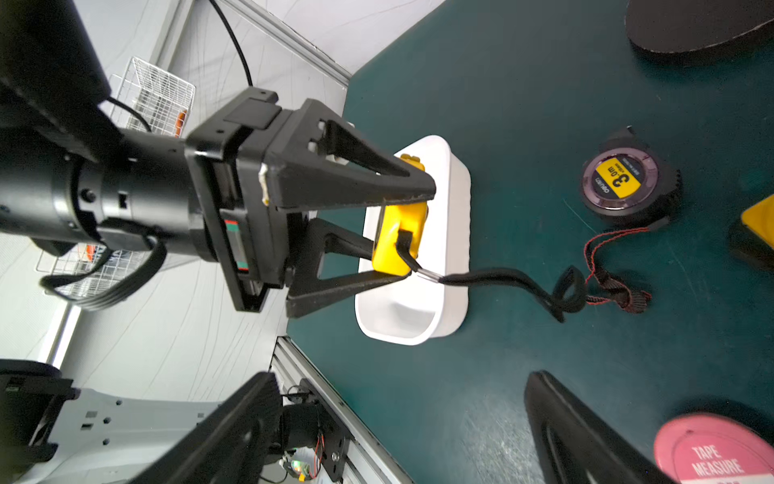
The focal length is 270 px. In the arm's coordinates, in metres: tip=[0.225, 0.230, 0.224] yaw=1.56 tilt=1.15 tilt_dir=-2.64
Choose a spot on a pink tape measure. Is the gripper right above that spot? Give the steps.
Pink tape measure: pixel (708, 449)
Going straight down, the gripper lands at: (586, 387)
Offset right in the picture ≈ 0.060 m
Offset up in the picture ≈ -0.030 m
Picture right, in the arm's axes = (cos(yaw), sin(yaw)) = (cos(1.56), sin(1.56)) = (0.011, 1.000)
Picture up, in the arm's axes = (-sin(yaw), cos(yaw)) = (-1.000, 0.011)
Move = offset right × picture right + offset up × picture up = 0.060 × (0.011, 1.000) + (-0.030) × (-1.000, 0.011) = (0.031, 0.060) m
Goal = tip + move = (0.225, 0.230) + (0.031, 0.060) = (0.256, 0.290) m
Length of the move = √(0.031² + 0.060²) = 0.068 m
Lined up (within 0.02 m)? 0.068 ≥ 0.02, so no
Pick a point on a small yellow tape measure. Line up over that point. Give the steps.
Small yellow tape measure: pixel (399, 217)
Going straight down, the gripper lands at: (586, 387)
Offset right in the picture ≈ -0.023 m
Offset up in the picture ≈ 0.085 m
Picture right, in the arm's axes = (cos(yaw), sin(yaw)) = (cos(1.56), sin(1.56)) = (0.011, 1.000)
Picture up, in the arm's axes = (-sin(yaw), cos(yaw)) = (-1.000, 0.011)
Move = offset right × picture right + offset up × picture up = -0.023 × (0.011, 1.000) + 0.085 × (-1.000, 0.011) = (-0.085, -0.022) m
Goal = tip + move = (0.225, 0.230) + (-0.085, -0.022) = (0.140, 0.208) m
Length of the move = √((-0.085)² + (-0.022)²) = 0.088 m
Lined up already (within 0.02 m)? 0.088 ≥ 0.02, so no
